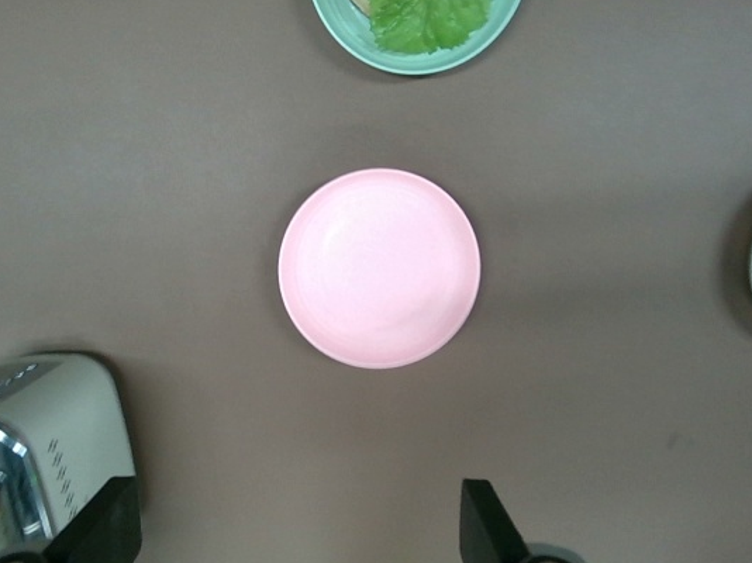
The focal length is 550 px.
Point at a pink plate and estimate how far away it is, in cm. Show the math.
Pixel: (380, 251)
Edges: (279, 268), (479, 268)
Span in the image = 479 - 279 = 200 px
True span ~ 20.0 cm
Distance from the camera = focal length * true span / span in the image = 550 * 20.0 / 200 = 55.0 cm
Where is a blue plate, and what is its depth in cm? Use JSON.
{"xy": [347, 24], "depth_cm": 50.3}
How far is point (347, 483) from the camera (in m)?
0.625
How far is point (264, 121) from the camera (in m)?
0.537
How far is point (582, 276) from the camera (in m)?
0.561
